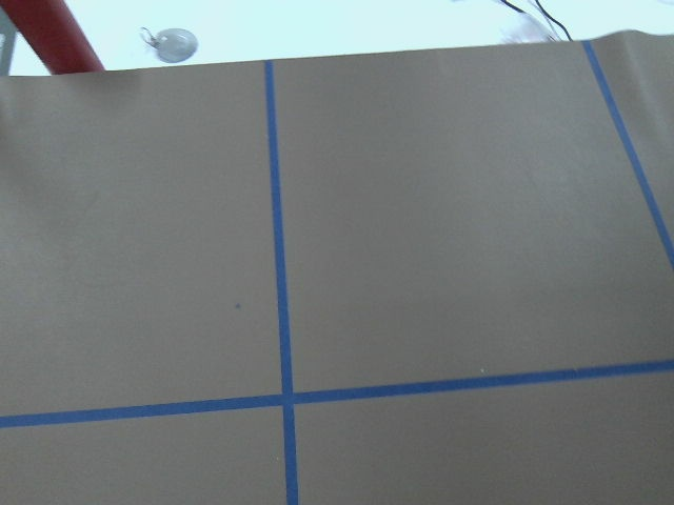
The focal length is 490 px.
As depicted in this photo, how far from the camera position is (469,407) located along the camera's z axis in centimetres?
43.9

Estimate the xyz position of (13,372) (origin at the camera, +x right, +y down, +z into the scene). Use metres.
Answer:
(-0.298, 0.109, 0.448)

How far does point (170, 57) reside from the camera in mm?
666

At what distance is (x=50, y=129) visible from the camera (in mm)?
548

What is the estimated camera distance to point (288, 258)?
492mm

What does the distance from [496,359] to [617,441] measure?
0.12 m

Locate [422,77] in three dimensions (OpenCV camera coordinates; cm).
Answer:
(10.2, -21.1, 58.1)

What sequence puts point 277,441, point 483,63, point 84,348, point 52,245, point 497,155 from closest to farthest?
point 277,441, point 84,348, point 52,245, point 497,155, point 483,63

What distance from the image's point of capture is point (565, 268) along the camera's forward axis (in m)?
0.49

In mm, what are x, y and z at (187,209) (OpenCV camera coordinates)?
(-156, -47, 513)

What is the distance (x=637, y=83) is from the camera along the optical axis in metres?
0.58

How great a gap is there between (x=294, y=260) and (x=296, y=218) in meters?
0.05

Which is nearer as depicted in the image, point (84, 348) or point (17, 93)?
point (84, 348)

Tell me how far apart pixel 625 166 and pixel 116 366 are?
563 millimetres

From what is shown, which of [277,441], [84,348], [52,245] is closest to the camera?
[277,441]

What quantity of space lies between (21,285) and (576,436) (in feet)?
1.77

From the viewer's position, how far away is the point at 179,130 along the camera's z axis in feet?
1.80

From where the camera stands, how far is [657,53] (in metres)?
0.60

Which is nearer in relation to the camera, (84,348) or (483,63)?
(84,348)

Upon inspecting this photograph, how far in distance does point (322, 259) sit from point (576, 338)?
0.834 ft

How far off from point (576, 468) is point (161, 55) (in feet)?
2.25

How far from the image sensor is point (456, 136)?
0.55 metres

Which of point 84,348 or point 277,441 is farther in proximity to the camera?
point 84,348
